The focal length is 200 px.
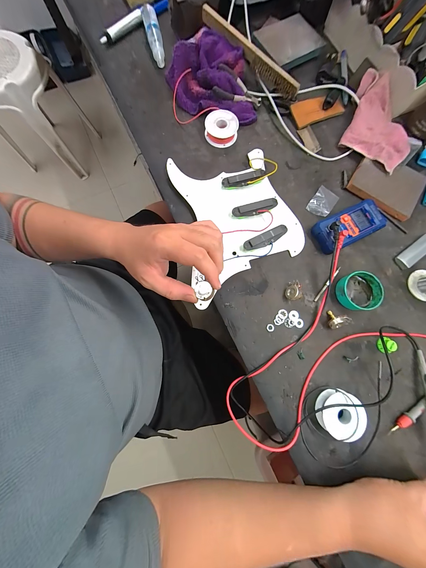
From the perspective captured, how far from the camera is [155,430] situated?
0.44 m

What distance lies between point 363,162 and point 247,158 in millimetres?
218

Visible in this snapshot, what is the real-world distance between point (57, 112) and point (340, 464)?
1880 millimetres

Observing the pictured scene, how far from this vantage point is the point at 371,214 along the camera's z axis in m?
0.34

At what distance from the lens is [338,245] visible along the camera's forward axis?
311mm

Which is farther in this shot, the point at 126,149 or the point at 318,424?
the point at 126,149

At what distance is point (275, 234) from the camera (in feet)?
1.09

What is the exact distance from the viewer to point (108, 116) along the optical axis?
4.064 feet

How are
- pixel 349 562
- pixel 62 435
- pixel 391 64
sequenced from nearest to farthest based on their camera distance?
pixel 62 435 < pixel 349 562 < pixel 391 64

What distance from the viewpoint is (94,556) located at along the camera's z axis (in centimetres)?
18.7

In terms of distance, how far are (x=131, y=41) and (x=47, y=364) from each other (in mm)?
640

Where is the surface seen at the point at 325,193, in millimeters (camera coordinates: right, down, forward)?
(207, -167, 367)

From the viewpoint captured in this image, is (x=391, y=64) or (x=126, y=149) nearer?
(x=391, y=64)

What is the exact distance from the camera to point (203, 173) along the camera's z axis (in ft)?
1.19

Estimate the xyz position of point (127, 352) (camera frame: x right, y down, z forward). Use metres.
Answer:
(-0.139, 0.111, 0.324)

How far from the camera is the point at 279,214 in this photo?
345mm

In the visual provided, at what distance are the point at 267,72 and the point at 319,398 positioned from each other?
596 millimetres

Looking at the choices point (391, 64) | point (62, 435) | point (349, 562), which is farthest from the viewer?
point (391, 64)

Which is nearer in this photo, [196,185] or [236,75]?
[196,185]

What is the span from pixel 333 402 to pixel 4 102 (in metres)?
1.40

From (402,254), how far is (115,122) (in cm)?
162.8

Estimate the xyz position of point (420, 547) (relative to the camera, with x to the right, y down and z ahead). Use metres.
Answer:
(0.217, 0.276, 0.208)

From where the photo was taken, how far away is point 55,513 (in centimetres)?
16.7
